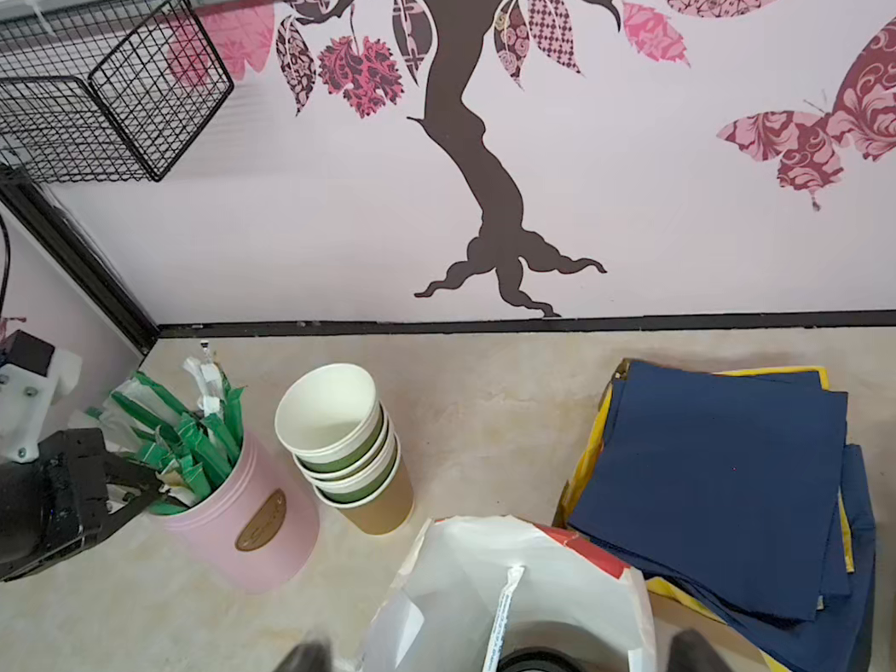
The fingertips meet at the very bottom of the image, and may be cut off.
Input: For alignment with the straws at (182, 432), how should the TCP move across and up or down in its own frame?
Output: left 0.242 meters / down 0.180 meters
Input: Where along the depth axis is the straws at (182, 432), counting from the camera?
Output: roughly 0.454 meters
